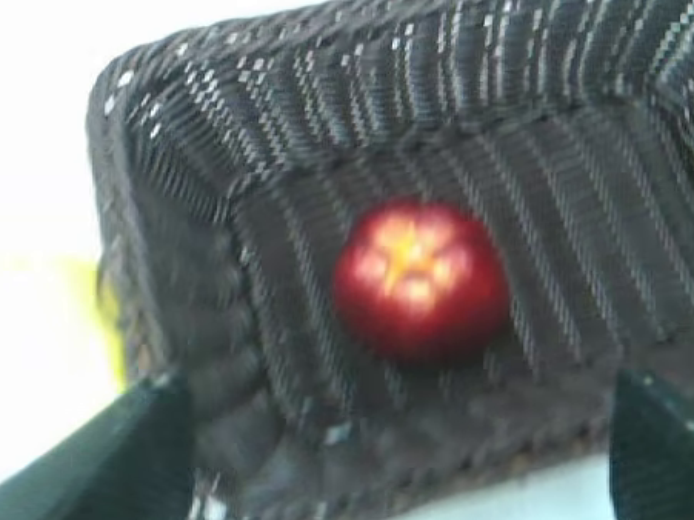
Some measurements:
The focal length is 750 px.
Q: So is the spot at pixel (x=488, y=163) further from the camera than 16 cm, would you say?
A: yes
Q: how far is the spot at pixel (x=496, y=342) from the spot at pixel (x=473, y=282) in real life
A: 5.1 cm
Q: How far apart, point to point, are the spot at pixel (x=528, y=214) and the spot at pixel (x=351, y=279)?
A: 10.5 cm
Q: Is the spot at pixel (x=473, y=282) nearer to the camera than the spot at pixel (x=528, y=214), or the other way round?
A: the spot at pixel (x=473, y=282)
Q: What depth would a depth sensor at the camera report for the spot at pixel (x=97, y=353)?
A: 34.2 cm
Q: Range to the spot at pixel (x=639, y=116)?
A: 38.9 cm
Q: what's the real distance the spot at pixel (x=97, y=353) to the spot at pixel (x=639, y=116)
A: 29.2 cm
